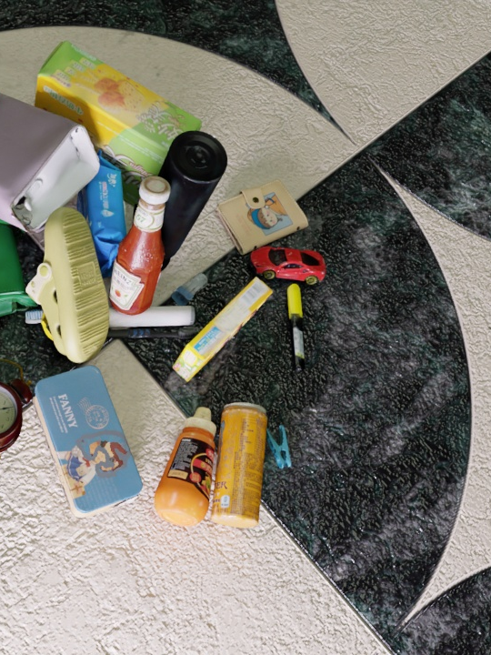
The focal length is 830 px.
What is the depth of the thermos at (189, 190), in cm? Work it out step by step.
Edge pixels: (225, 151), (163, 265)
Physical span across the line of sight ~ 16.1 cm
Span in pixels = sqrt((225 - 163)**2 + (265 - 151)**2) = 130 px
Depth = focal length * physical span / span in pixels = 830 * 16.1 / 130 = 102.8 cm
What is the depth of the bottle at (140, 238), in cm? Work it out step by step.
Edge pixels: (162, 178), (124, 314)
Physical span across the line of sight ~ 17.1 cm
Span in pixels = sqrt((162 - 124)**2 + (314 - 178)**2) = 141 px
Depth = focal length * physical span / span in pixels = 830 * 17.1 / 141 = 100.7 cm
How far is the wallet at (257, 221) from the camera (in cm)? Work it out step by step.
Edge pixels: (227, 230), (295, 200)
Physical span across the line of sight ~ 10.5 cm
Span in pixels = sqrt((295 - 227)**2 + (230 - 200)**2) = 74 px
Depth = focal length * physical span / span in pixels = 830 * 10.5 / 74 = 117.8 cm
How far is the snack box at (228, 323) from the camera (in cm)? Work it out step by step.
Edge pixels: (266, 284), (177, 373)
Physical span across the line of sight ~ 16.2 cm
Span in pixels = sqrt((266 - 177)**2 + (373 - 284)**2) = 126 px
Depth = focal length * physical span / span in pixels = 830 * 16.2 / 126 = 106.7 cm
